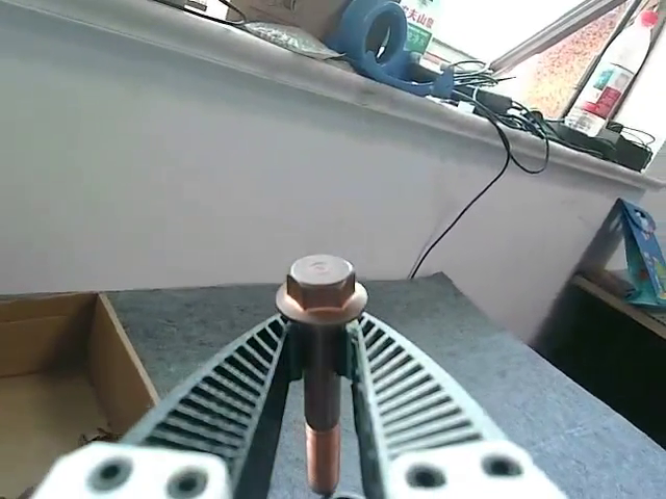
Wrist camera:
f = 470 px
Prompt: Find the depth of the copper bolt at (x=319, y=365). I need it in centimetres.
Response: 11.2

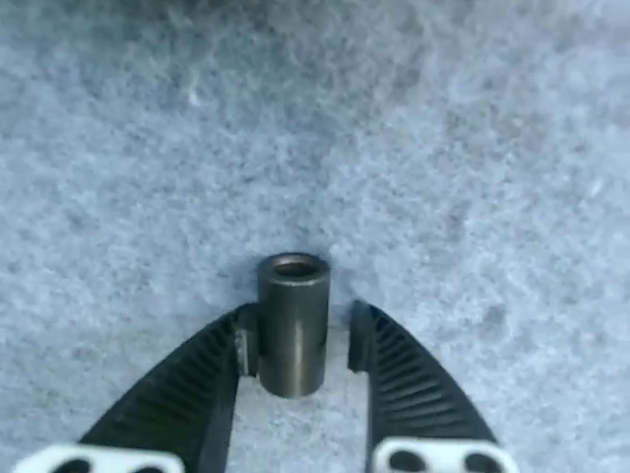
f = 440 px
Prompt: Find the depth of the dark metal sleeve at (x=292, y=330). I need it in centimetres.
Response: 10.8

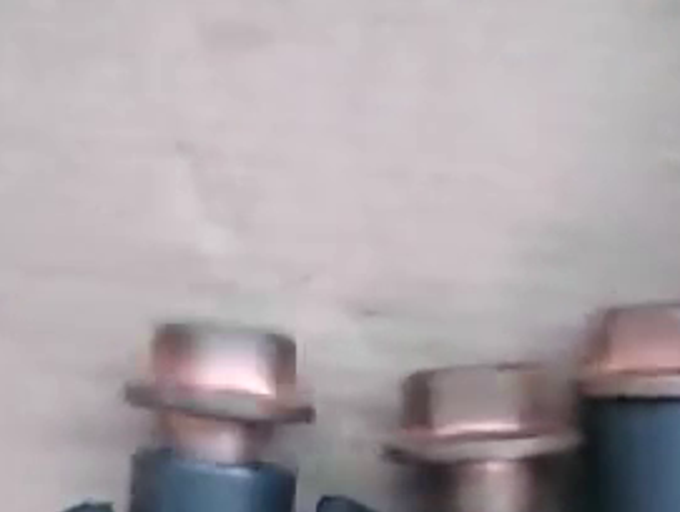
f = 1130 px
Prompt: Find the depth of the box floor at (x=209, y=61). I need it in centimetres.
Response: 15.0

